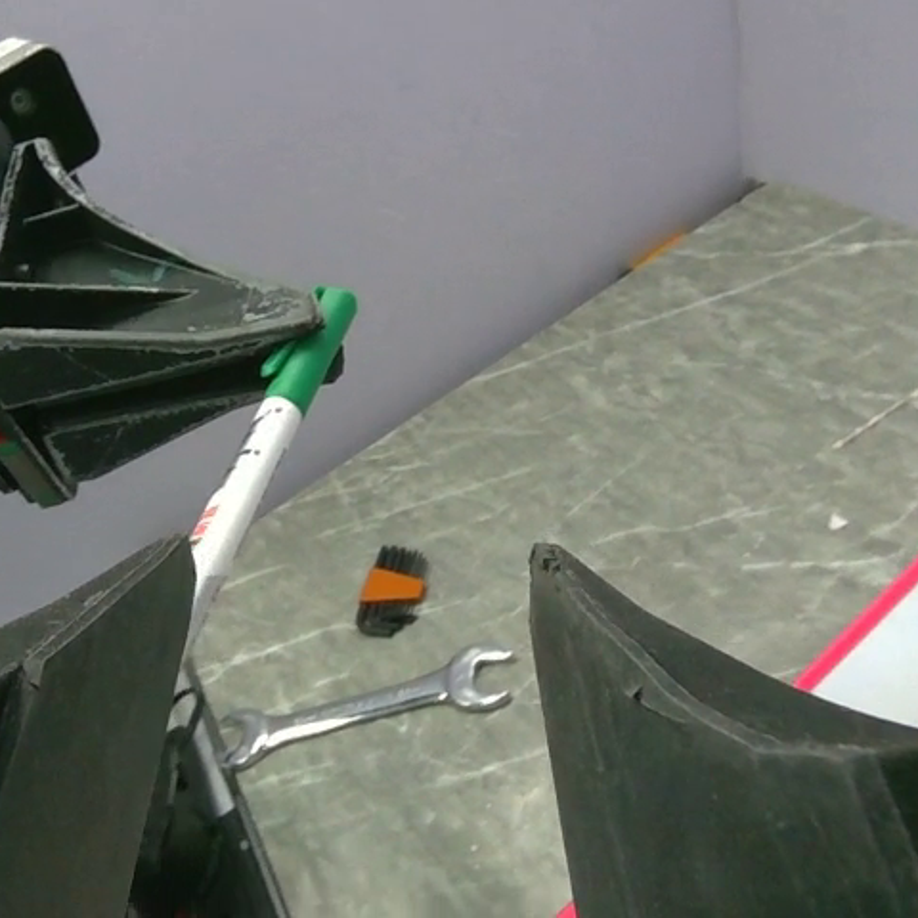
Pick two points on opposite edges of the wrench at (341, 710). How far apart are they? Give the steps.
Actual span ~ 17.8 cm
Endpoints: (239, 735), (475, 679)
Apparent span = sqrt((475 - 239)**2 + (735 - 679)**2) = 243 px
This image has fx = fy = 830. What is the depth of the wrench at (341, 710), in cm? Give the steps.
Distance from the camera = focal length * actual span / apparent span = 830 * 17.8 / 243 = 60.8 cm
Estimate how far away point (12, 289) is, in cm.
20.6
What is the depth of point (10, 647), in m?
0.10
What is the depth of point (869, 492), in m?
0.55
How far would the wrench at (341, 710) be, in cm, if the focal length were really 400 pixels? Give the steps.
Distance from the camera = focal length * actual span / apparent span = 400 * 17.8 / 243 = 29.3 cm
